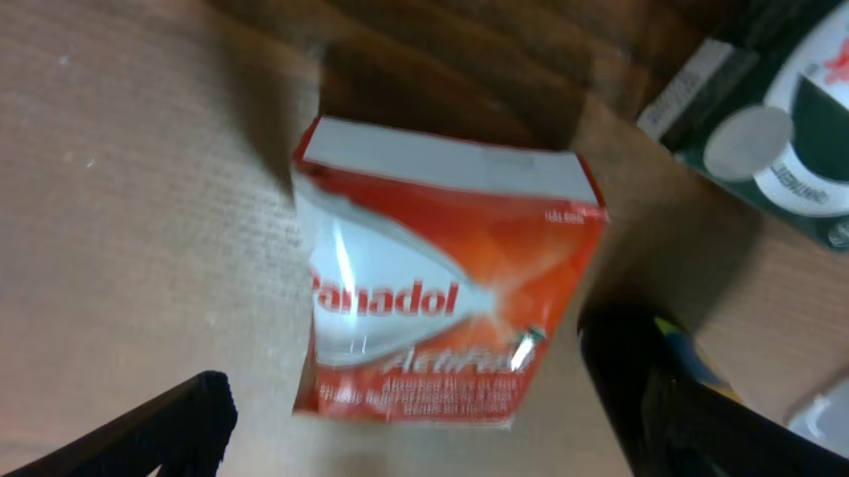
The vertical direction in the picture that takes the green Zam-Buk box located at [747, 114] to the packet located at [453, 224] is down.
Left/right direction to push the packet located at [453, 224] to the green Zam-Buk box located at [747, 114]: right.
